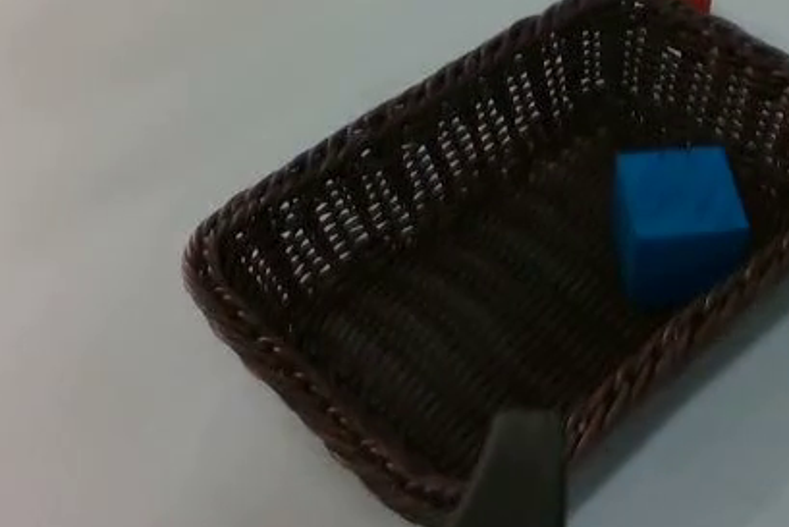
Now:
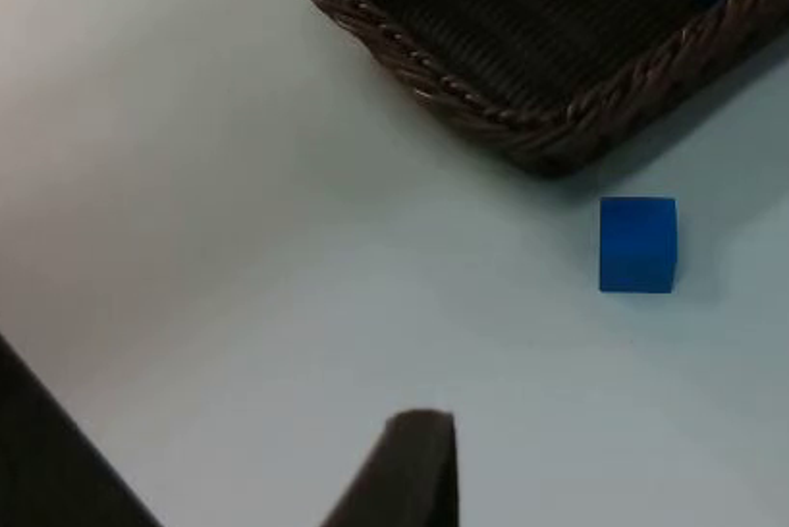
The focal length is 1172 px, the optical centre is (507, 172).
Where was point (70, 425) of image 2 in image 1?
out of view
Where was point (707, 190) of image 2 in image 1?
out of view
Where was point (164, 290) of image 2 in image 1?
out of view
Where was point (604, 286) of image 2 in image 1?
out of view
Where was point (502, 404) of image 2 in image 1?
out of view
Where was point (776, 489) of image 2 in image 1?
out of view
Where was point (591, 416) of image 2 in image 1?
out of view
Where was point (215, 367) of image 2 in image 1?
out of view
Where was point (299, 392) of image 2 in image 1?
out of view
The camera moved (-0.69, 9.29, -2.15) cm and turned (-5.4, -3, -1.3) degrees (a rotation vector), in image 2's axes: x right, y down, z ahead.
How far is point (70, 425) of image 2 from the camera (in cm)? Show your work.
Match in image 1: out of view, so can't triangulate
Depth ≈ 44.0 cm
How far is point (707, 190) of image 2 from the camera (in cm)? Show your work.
Match in image 1: out of view, so can't triangulate
Depth ≈ 49.6 cm
